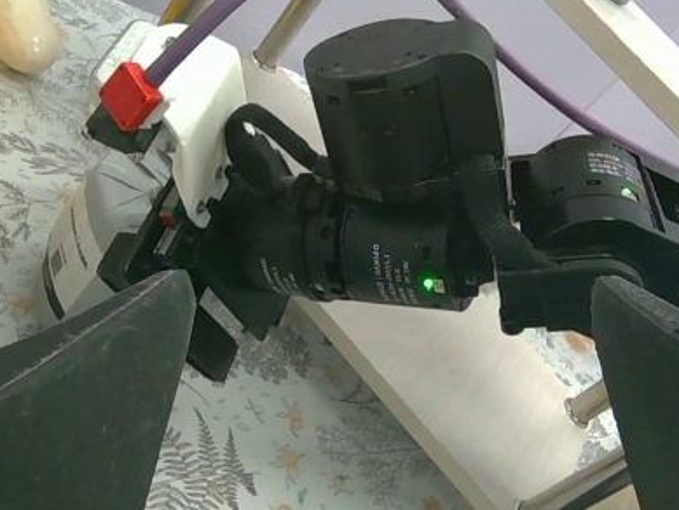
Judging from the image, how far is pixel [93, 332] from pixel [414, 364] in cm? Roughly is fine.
Approx. 45cm
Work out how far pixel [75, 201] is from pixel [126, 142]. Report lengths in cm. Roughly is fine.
Approx. 16cm
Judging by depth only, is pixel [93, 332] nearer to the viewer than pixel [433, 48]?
Yes
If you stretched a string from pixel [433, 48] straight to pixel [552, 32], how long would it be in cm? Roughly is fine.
Approx. 80cm
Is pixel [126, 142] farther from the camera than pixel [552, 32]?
No
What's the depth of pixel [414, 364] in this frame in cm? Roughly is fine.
Approx. 54cm
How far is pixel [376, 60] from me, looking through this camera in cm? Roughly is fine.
Approx. 24cm
